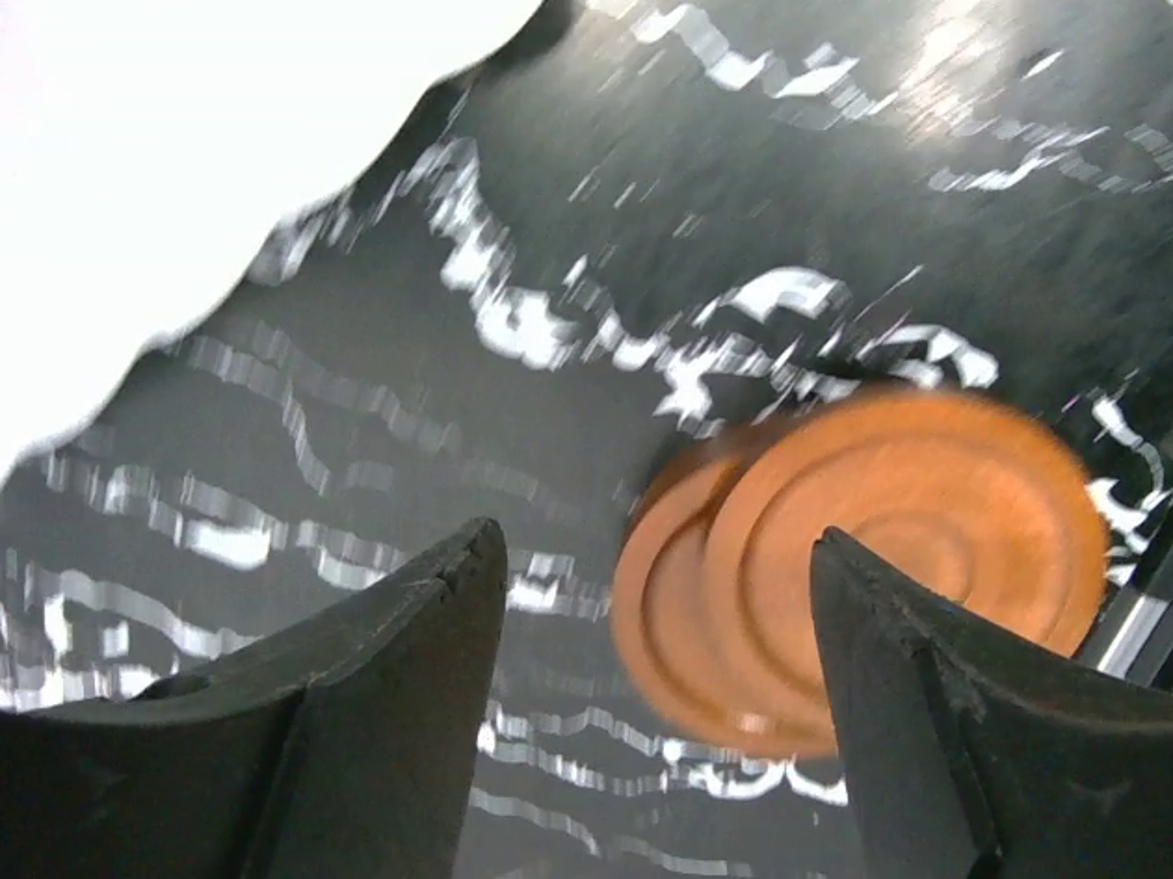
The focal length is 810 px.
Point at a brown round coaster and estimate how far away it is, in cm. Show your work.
Pixel: (921, 469)
Edges: (706, 601), (1084, 490)
Size in the image = √((1084 − 706)² + (601 − 490)²) = 394 px
Real size ≈ 10.3 cm
Distance = focal length × real size / size in the image = 810 × 10.3 / 394 = 21.2 cm
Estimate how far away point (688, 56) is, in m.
0.202
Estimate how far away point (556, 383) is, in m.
0.237
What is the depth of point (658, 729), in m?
0.286
